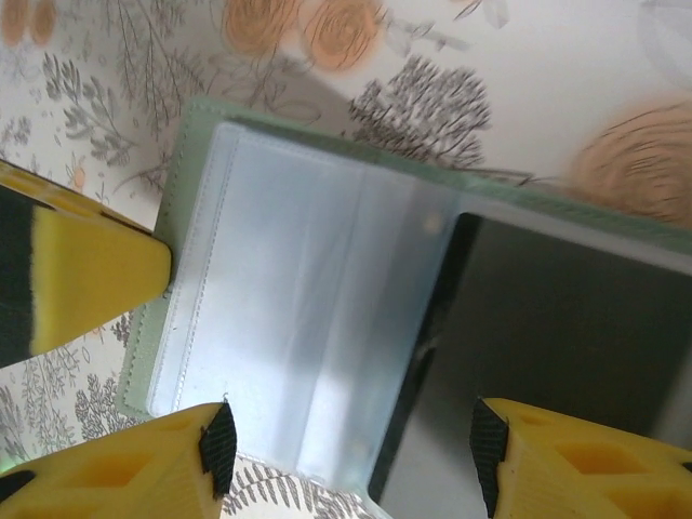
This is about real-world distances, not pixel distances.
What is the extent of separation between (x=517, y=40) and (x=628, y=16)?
2.5 centimetres

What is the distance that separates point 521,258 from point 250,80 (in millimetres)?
120

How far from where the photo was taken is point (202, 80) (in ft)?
0.570

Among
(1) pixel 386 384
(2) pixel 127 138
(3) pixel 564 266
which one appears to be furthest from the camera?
(2) pixel 127 138

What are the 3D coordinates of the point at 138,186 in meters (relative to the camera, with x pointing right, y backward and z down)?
(-0.098, -0.196, -0.034)

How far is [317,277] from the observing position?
0.119m

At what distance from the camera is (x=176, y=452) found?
6.7 cm

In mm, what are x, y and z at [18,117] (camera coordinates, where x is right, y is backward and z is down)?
(-206, -260, -88)

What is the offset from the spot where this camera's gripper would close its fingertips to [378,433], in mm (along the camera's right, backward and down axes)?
(7, -26, 13)

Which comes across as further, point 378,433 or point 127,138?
point 127,138

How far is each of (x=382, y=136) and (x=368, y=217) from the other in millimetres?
32

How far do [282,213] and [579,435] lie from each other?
0.087m

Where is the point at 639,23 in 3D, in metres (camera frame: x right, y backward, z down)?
(0.068, -0.097, -0.055)

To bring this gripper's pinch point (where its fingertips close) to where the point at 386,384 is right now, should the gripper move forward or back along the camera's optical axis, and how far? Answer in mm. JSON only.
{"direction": "forward", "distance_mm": 24}

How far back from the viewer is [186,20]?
0.589 ft

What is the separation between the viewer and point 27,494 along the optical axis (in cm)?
5.7

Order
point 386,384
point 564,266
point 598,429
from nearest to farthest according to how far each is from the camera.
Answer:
point 598,429
point 564,266
point 386,384

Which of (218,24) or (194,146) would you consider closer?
(194,146)

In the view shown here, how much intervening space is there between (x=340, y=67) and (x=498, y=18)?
0.051 metres

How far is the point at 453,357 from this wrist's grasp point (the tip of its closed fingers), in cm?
3.1

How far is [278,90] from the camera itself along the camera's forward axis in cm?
15.3

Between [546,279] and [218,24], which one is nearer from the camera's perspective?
[546,279]

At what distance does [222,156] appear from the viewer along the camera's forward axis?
12.2 centimetres

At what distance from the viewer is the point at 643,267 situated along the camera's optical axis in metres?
0.086

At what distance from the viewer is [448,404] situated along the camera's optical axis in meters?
0.108

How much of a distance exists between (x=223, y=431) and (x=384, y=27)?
0.122 m

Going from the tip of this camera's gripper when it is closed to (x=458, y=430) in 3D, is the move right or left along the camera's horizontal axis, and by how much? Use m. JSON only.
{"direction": "right", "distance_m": 0.027}
